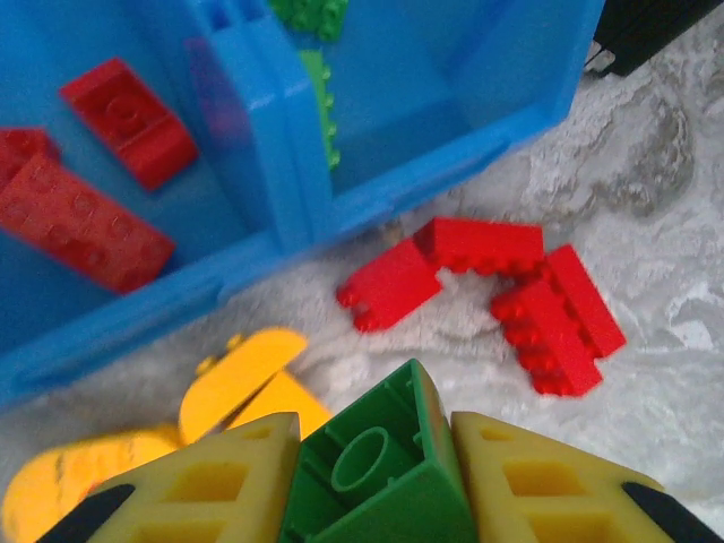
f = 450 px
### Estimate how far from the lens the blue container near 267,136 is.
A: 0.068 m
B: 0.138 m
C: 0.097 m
B

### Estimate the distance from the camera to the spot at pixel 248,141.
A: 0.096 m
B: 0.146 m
B

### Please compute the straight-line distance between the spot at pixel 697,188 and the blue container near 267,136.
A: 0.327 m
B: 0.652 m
A

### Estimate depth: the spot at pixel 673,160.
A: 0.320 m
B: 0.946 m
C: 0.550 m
A

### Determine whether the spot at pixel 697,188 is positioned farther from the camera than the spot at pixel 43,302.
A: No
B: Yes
B

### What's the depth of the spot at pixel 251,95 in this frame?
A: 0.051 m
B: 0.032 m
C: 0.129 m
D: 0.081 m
C

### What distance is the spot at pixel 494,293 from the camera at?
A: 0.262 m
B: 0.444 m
A

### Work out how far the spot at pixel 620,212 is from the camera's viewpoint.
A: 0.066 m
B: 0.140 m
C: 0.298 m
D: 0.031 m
C

